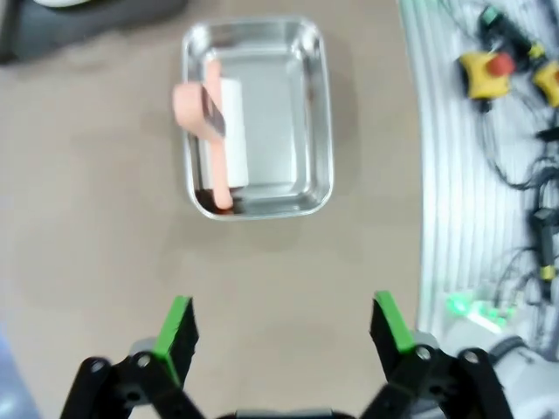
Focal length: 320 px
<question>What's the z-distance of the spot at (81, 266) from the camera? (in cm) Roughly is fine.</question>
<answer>Around 32 cm.</answer>
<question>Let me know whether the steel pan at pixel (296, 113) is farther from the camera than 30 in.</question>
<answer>No</answer>
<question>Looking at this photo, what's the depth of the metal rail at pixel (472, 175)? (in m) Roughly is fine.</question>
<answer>I'd estimate 0.50 m.</answer>
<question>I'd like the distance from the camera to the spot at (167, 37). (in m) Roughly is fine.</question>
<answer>It's 0.30 m away.</answer>
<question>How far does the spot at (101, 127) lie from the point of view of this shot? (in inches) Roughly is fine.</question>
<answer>Depth: 12 in.</answer>
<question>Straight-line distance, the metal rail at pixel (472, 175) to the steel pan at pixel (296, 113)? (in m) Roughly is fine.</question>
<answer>Around 0.38 m, point to point.</answer>
